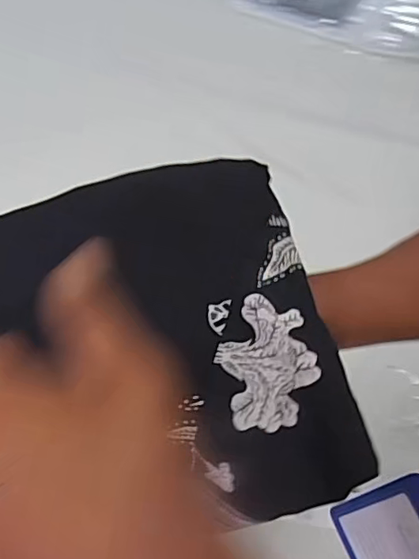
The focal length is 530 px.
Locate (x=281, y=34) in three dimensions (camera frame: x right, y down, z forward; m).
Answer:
(0.124, -0.427, 1.007)

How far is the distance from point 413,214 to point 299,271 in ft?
1.74

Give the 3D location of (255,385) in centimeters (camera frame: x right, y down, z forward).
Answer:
(2.7, 6.4, 31.1)

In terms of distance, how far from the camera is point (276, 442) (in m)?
0.30

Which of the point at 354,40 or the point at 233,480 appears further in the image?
the point at 354,40

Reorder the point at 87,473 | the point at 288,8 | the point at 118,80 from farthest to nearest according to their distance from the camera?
the point at 118,80 > the point at 288,8 > the point at 87,473

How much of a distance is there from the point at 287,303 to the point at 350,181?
1.854ft

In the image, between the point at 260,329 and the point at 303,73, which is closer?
the point at 260,329

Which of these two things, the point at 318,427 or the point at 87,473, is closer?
the point at 87,473

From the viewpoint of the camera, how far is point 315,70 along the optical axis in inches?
37.65

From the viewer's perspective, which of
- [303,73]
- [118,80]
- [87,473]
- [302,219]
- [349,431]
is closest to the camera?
[87,473]

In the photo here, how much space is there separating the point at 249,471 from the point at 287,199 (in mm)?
574

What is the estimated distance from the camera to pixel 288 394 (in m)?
0.30

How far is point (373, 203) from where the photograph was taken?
0.81 meters

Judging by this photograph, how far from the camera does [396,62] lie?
974 millimetres

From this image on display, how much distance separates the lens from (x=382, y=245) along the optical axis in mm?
816

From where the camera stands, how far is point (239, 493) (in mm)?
293

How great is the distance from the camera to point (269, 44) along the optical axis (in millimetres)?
1012

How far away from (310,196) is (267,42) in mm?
368

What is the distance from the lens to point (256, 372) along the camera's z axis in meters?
0.31

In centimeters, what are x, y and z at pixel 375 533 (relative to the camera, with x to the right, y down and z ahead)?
(10.9, 16.7, 33.9)

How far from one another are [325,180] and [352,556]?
0.59 metres

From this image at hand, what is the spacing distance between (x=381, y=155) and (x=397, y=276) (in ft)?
1.76
